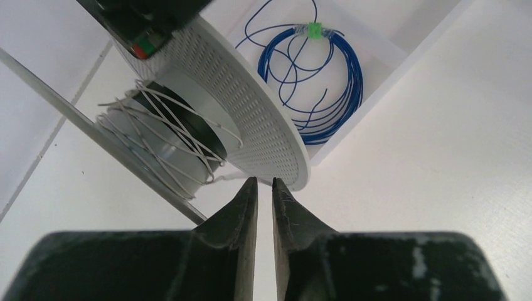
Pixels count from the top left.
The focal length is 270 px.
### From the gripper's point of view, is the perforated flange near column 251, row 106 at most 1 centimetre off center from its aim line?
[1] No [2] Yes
[1]

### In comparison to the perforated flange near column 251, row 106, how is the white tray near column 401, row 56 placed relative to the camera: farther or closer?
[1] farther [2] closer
[1]

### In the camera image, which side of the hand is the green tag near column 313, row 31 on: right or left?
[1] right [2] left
[1]

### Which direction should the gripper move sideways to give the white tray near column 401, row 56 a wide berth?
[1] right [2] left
[2]

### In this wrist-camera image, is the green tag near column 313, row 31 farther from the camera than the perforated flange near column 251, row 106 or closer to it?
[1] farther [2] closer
[1]

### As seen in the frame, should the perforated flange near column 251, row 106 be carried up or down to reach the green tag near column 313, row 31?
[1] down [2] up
[2]

